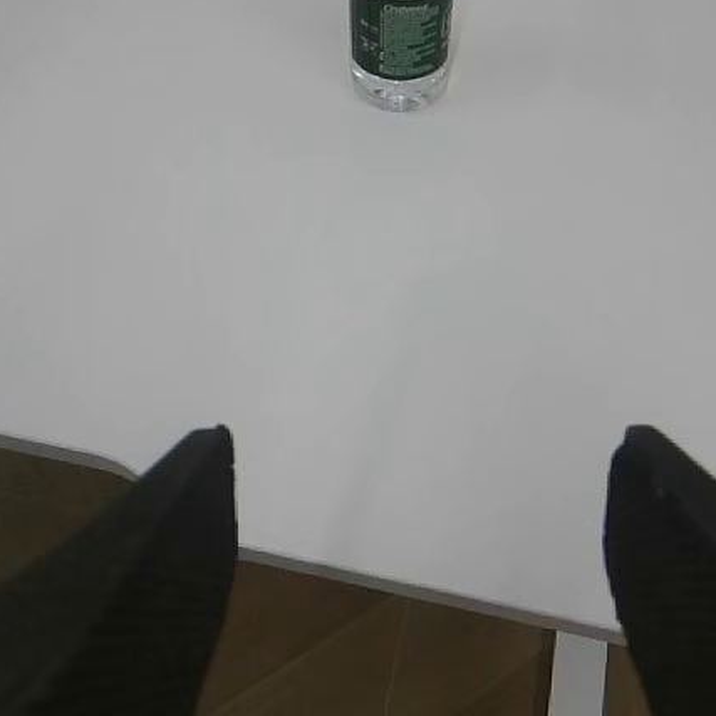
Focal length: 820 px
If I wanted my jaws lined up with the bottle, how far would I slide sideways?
Approximately 0.1cm left.
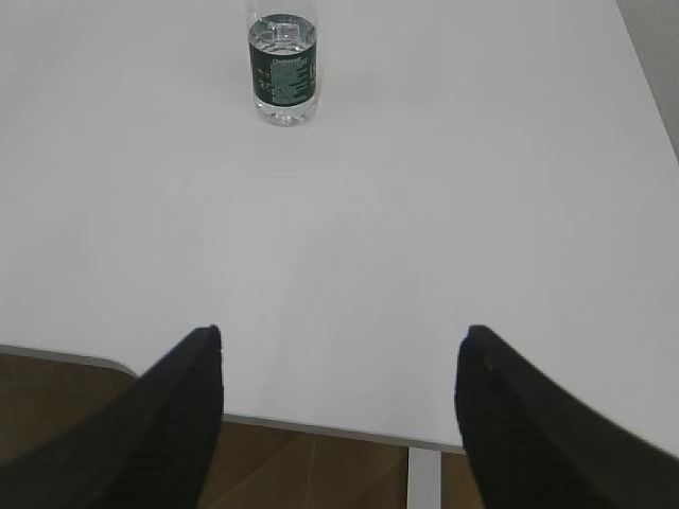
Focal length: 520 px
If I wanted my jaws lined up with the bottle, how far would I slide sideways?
Approximately 3.7cm left.
